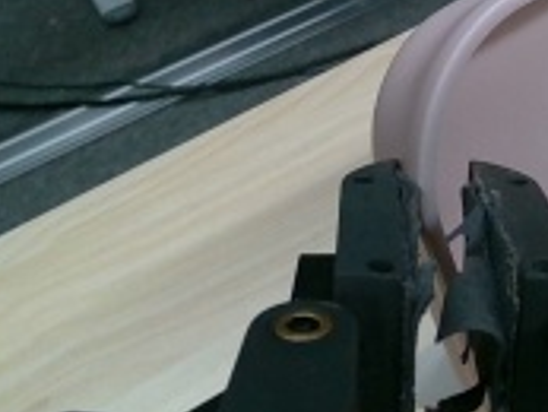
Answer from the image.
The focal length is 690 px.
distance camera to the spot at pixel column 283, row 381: 6.6 centimetres
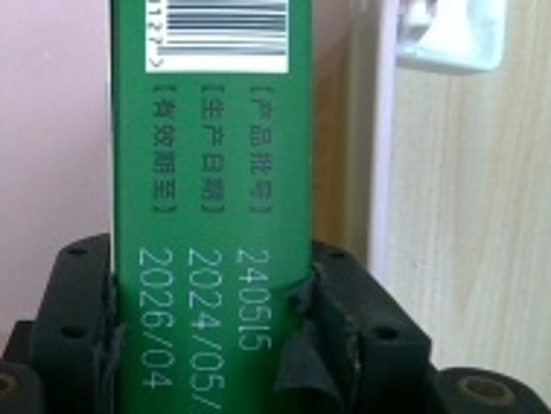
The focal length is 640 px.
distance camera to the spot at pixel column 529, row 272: 26.2 centimetres
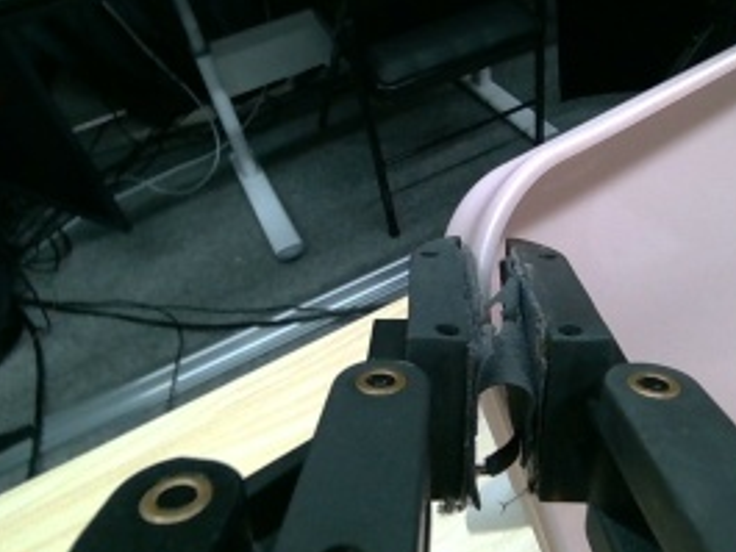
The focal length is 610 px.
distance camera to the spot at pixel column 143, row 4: 167.9 centimetres
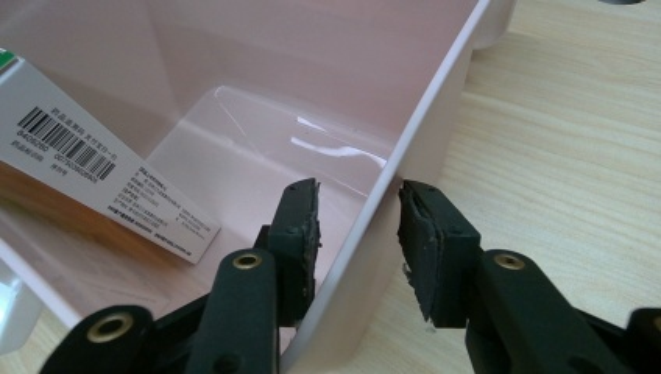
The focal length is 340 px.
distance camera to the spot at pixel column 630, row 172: 19.9 centimetres
